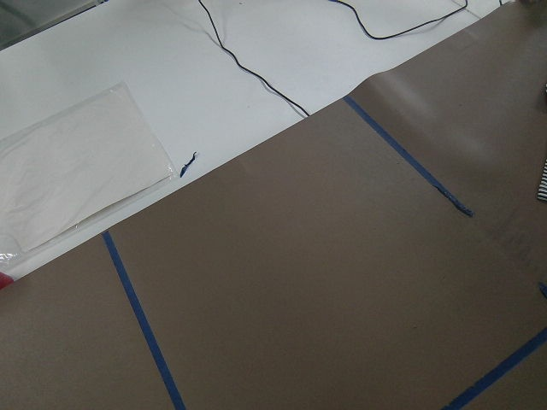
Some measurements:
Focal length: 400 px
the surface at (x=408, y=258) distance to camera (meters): 0.474
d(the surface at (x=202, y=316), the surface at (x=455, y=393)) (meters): 0.283
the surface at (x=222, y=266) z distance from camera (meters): 0.497
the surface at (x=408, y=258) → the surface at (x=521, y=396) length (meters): 0.174
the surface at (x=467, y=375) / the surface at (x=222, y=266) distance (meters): 0.295
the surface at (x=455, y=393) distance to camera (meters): 0.400
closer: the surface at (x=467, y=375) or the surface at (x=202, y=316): surface at (x=467, y=375)
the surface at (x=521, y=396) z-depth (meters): 0.392
